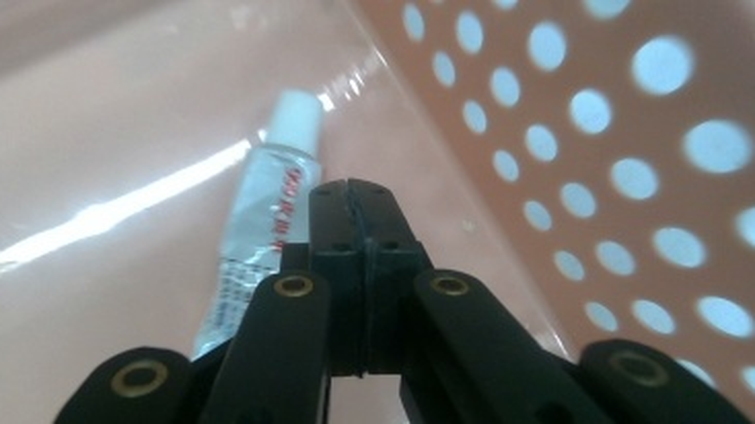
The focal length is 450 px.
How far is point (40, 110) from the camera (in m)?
0.13
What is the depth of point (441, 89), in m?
0.12
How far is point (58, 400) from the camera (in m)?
0.12
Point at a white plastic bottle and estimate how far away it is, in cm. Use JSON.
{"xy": [266, 225], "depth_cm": 11.7}
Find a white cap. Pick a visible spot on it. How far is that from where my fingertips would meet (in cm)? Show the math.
Where the fingertips would meet: at (343, 228), depth: about 10.8 cm
White cap: at (297, 118), depth: about 13.1 cm
Forward = object depth - fingertip depth = 13.1 - 10.8 = 2.3 cm
Right of the fingertips: about -1.2 cm
Down from the fingertips: about -3.3 cm
Distance = sqrt(forward^2 + right^2 + down^2) = sqrt(2.3^2 + (-1.2)^2 + (-3.3)^2) = 4.2 cm
